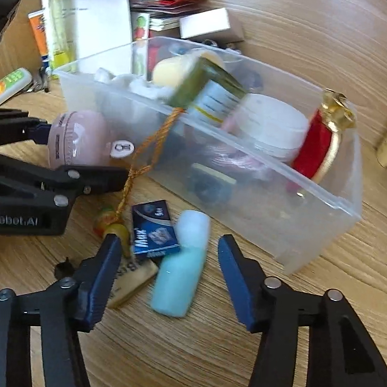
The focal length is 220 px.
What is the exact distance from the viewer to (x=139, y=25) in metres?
0.233

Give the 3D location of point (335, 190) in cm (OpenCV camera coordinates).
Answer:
(9.8, -0.1, 13.0)

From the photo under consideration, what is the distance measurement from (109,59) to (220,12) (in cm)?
15.6

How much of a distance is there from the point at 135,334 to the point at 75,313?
0.211 feet

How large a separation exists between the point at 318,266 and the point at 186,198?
0.120 meters

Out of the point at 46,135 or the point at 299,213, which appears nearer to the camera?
the point at 299,213

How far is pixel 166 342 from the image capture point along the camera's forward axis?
0.354 ft

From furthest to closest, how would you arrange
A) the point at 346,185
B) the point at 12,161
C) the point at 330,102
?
the point at 330,102, the point at 346,185, the point at 12,161

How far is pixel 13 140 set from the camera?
127mm

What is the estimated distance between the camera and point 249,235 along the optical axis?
0.150 metres

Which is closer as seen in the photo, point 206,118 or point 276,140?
point 206,118

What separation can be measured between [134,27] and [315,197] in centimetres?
30.5

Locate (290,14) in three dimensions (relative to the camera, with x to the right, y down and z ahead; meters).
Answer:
(0.152, -0.255, 0.222)

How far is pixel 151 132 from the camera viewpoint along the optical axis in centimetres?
13.8

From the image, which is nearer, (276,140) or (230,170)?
(230,170)

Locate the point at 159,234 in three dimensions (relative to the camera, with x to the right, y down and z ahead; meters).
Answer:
(-0.021, 0.025, 0.133)

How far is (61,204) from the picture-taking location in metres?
0.086

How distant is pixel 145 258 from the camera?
5.12 inches

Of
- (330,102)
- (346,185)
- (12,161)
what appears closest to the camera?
(12,161)

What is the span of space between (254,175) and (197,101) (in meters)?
0.057

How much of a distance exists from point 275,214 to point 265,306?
2.36 inches

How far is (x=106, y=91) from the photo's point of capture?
5.18 inches

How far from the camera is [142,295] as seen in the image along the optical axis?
124 mm
